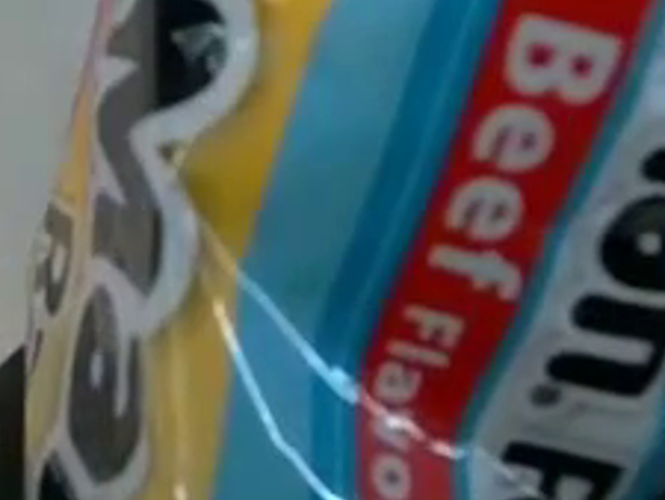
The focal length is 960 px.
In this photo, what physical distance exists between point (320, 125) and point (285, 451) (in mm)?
19

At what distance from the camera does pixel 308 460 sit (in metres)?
0.058

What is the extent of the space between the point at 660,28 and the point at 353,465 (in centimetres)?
3.0

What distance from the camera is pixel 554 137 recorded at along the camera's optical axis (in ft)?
0.187

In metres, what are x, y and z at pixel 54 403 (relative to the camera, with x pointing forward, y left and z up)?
(0.063, 0.019, -0.010)

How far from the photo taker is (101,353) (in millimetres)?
60

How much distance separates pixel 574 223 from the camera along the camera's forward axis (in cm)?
5.9

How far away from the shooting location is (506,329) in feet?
0.196

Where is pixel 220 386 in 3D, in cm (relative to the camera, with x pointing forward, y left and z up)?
(5.8, 0.7, -0.8)

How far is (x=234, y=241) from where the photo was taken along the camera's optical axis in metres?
0.057

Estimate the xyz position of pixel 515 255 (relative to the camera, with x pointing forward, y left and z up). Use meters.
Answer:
(0.059, -0.010, 0.000)

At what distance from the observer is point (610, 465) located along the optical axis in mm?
63

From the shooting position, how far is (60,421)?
0.204 feet

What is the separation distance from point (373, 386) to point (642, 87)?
0.023m

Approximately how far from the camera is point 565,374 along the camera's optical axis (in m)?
0.061

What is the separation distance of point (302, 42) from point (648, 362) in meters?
0.028
